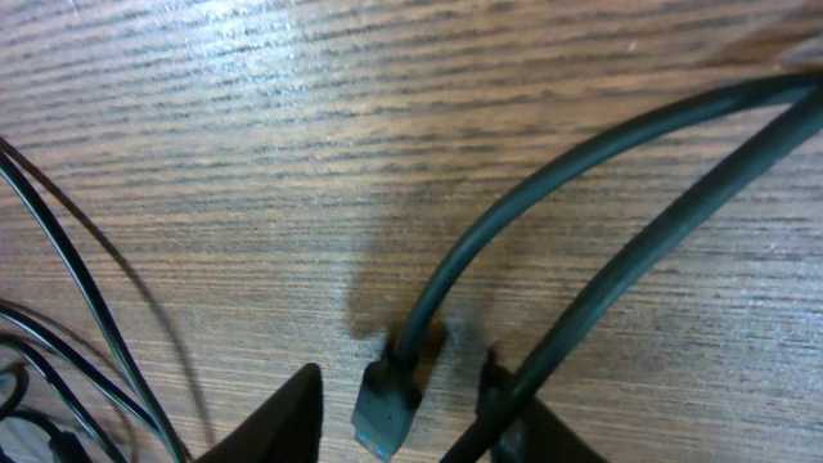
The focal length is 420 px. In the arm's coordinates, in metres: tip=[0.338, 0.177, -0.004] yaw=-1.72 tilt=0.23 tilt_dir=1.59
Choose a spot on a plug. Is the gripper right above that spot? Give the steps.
Plug: pixel (390, 396)
Going straight down, the gripper lands at: (407, 379)
Error right in the picture: about -0.004 m
Error up in the picture: about -0.004 m
Picture right, in the arm's axes = (cos(yaw), sin(yaw)) = (cos(-1.72), sin(-1.72)) = (-0.149, -0.989)
Picture up, in the arm's axes = (-sin(yaw), cos(yaw)) = (0.989, -0.149)
Move = error right * picture right + error up * picture up = -0.004 * (-0.149, -0.989) + (-0.004) * (0.989, -0.149) = (-0.003, 0.005) m
New position = tip + move = (0.338, 0.177) + (-0.003, 0.005) = (0.335, 0.182) m
Length of the move = sqrt((-0.003)^2 + 0.005^2) = 0.006 m
Lined up (within 0.02 m)? 0.006 < 0.02, so yes
